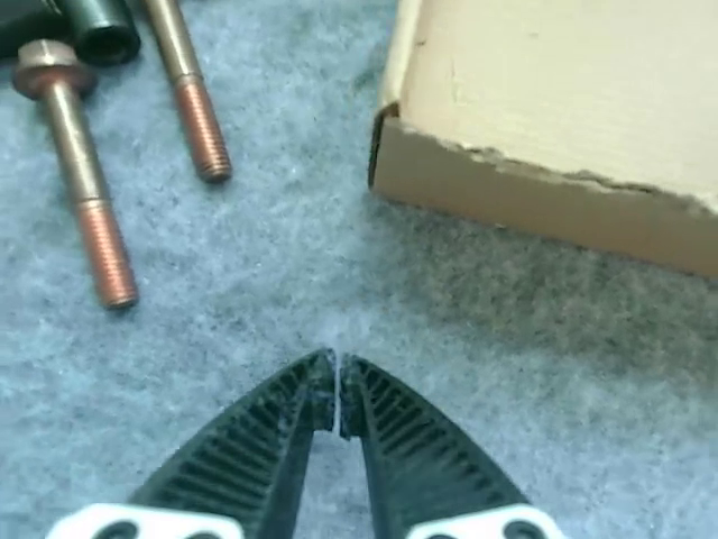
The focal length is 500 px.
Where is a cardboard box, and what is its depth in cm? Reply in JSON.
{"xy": [557, 118], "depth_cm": 15.4}
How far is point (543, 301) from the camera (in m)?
0.146
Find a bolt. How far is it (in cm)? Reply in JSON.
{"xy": [51, 75], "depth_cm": 13.6}
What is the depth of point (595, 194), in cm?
10.4
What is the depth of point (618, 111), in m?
0.155
